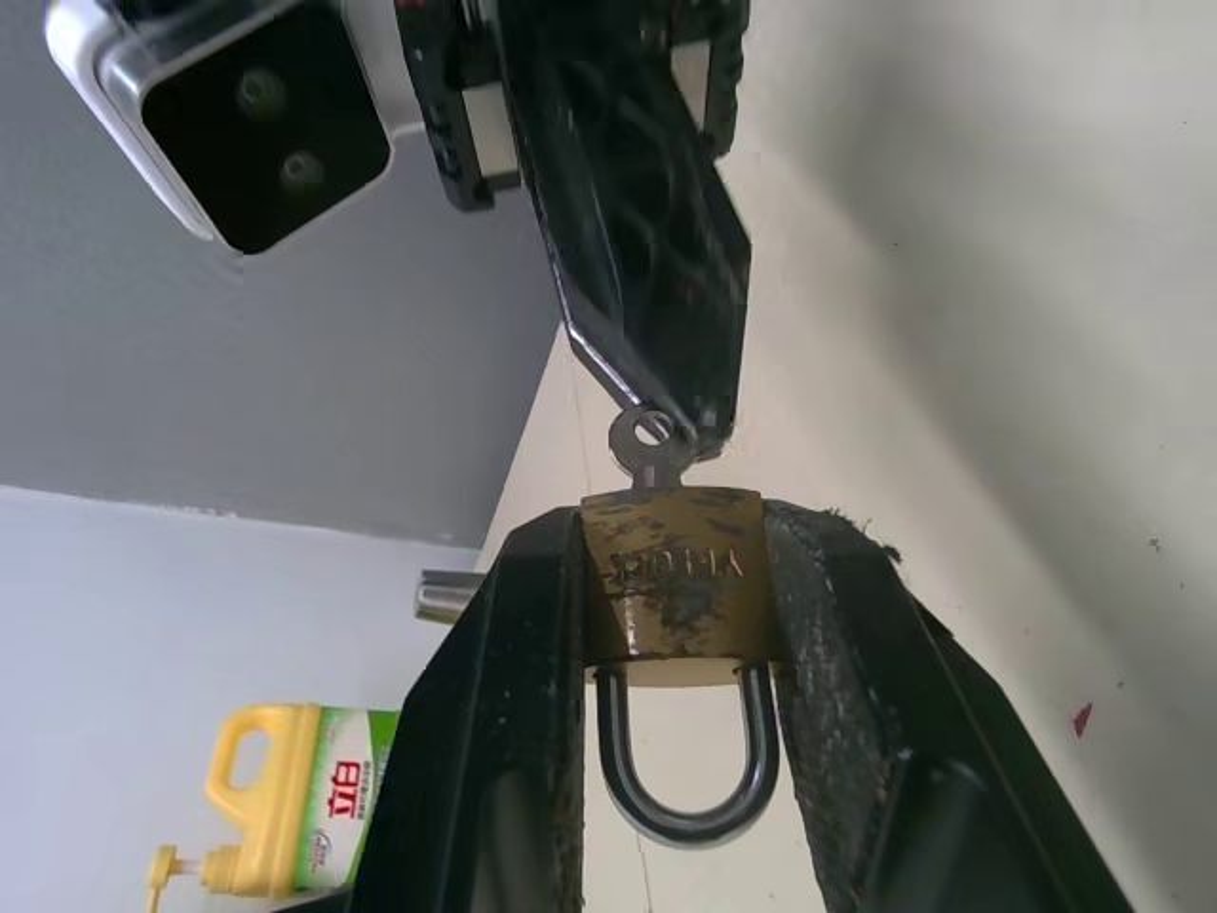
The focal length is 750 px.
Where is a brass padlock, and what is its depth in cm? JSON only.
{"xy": [681, 588], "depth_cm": 8.7}
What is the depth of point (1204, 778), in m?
0.11
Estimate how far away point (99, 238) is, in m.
0.57
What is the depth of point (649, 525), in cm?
9.0
